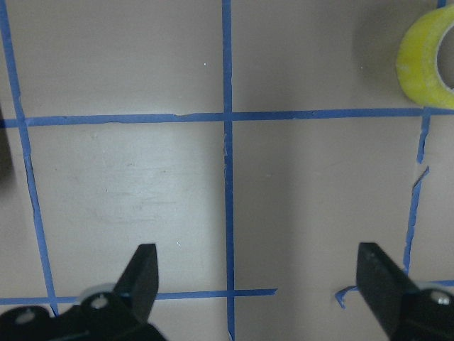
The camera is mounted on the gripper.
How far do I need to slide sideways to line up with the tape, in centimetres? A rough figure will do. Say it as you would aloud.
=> Eighteen centimetres right.
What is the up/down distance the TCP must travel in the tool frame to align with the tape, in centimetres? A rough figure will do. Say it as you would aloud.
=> Nine centimetres up.
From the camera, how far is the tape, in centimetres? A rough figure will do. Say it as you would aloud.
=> Thirty-four centimetres.
